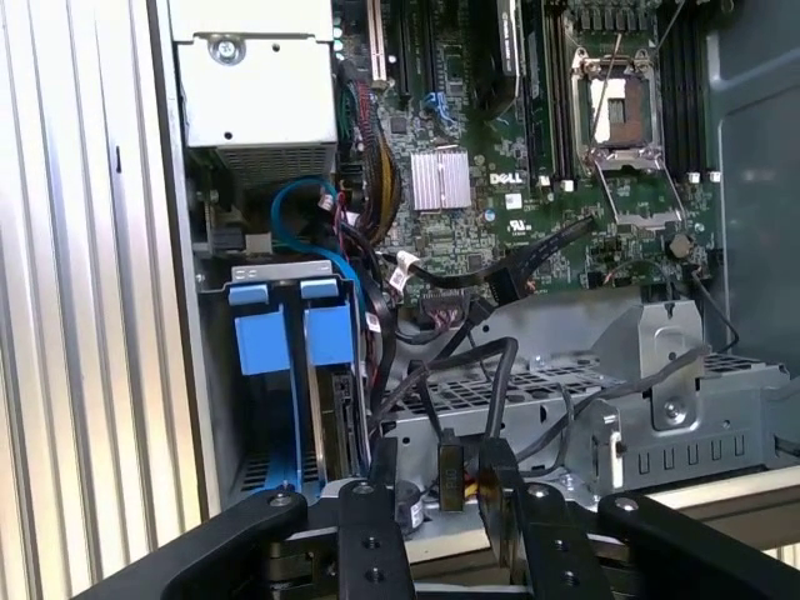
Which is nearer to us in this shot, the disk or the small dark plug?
small dark plug

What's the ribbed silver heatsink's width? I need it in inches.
1.7

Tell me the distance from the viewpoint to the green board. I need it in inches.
15.0

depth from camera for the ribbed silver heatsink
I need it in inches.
14.3

